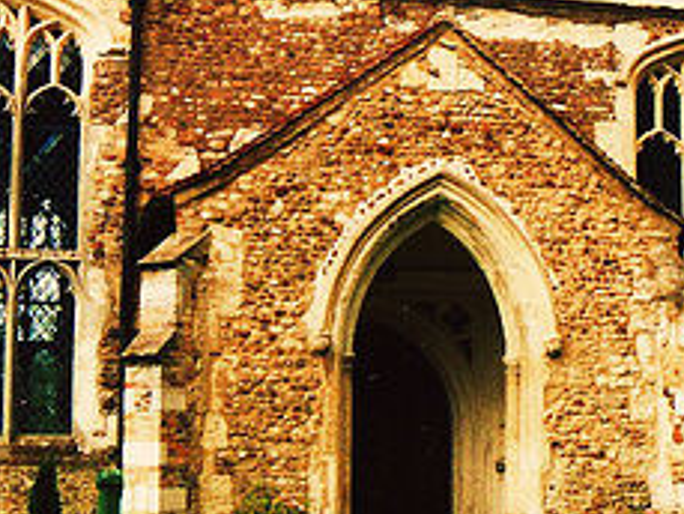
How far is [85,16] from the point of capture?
18505mm

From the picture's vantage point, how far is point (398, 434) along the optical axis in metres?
19.7

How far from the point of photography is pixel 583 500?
16555mm

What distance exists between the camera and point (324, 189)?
1655 cm

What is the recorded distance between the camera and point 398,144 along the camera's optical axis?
1672 centimetres

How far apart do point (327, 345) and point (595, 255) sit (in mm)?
2882

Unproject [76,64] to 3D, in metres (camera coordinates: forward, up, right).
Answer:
(18.73, 2.11, -2.88)

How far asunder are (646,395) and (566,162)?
2494 millimetres

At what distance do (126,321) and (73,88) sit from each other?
2651mm

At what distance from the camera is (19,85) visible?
18479 mm

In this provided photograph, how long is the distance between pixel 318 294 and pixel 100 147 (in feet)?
11.2

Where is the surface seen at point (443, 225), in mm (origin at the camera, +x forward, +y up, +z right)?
(16985, 315, 1024)

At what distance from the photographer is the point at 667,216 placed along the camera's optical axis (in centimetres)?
1714

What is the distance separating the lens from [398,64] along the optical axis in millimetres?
16848

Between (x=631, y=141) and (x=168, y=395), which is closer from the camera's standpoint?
(x=168, y=395)

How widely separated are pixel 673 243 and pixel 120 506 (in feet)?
20.0

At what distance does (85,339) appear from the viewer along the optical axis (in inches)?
719

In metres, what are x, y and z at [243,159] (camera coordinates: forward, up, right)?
(16.42, 0.94, -0.94)

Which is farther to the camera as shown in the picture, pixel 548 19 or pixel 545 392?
pixel 548 19

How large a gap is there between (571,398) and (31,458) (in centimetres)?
564

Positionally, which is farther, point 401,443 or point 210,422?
point 401,443
